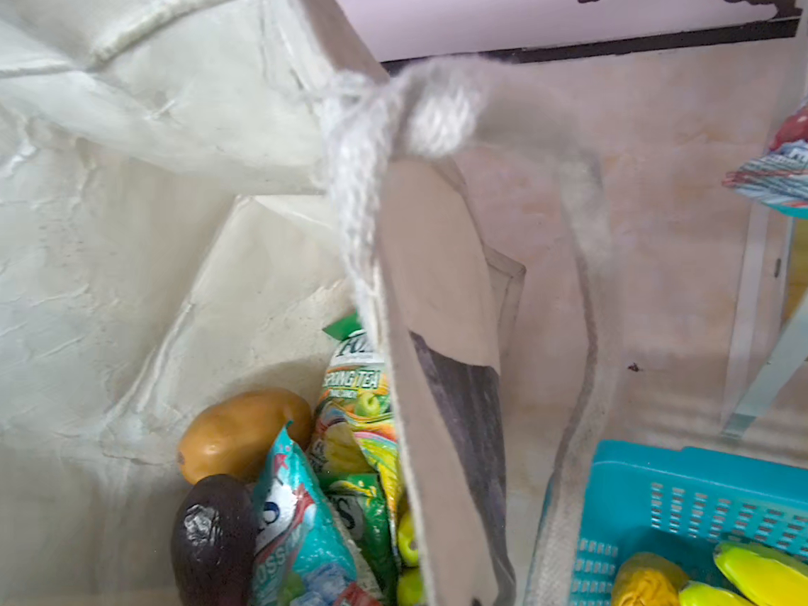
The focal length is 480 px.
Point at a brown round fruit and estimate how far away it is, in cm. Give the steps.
Position in the image: (241, 433)
Edge pixels: (227, 399), (260, 472)
Span in pixels = √((260 - 227)² + (472 - 399)²) = 80 px
Real span ≈ 4.8 cm
Depth = focal length · real span / span in pixels = 480 · 4.8 / 80 = 28.8 cm
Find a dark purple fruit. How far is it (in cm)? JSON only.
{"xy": [212, 562], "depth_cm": 27.3}
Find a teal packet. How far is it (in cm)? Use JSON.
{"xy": [305, 583], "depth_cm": 25.9}
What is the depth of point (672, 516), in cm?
28.5
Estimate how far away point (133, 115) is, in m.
0.160
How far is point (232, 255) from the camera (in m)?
0.279
